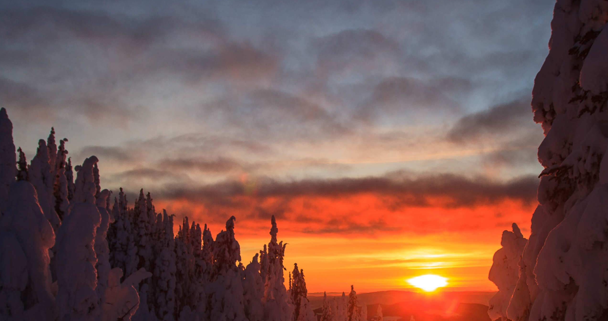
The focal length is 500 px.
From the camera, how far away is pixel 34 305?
69.5 feet

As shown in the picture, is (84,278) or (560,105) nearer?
(560,105)

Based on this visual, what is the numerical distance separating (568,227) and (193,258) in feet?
212

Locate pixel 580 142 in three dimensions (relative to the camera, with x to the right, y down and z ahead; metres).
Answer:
(4.58, -0.26, 9.06)

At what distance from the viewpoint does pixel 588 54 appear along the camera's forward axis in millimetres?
8949

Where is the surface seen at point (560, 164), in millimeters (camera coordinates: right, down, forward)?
(4425, 100, 9391)

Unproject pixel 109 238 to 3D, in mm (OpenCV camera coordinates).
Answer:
(-23865, 9533, 57810)

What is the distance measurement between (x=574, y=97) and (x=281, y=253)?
4896 cm

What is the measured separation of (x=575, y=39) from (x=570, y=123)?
153 cm

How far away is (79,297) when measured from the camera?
20522 millimetres

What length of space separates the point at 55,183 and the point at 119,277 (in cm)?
2669

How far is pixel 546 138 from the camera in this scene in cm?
993

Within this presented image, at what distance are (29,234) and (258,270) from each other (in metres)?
31.1

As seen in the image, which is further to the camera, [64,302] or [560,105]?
[64,302]

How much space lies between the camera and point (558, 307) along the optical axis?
28.3 ft

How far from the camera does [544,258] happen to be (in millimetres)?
8499

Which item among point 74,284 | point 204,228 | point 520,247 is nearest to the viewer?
point 520,247

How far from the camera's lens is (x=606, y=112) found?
30.0ft

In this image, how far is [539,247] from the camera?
954 cm

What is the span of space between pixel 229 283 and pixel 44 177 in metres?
20.2

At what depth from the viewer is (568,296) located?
8.73 meters

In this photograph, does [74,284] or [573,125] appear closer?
[573,125]

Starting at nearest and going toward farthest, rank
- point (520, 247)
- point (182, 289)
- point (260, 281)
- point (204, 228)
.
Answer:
point (520, 247), point (260, 281), point (182, 289), point (204, 228)
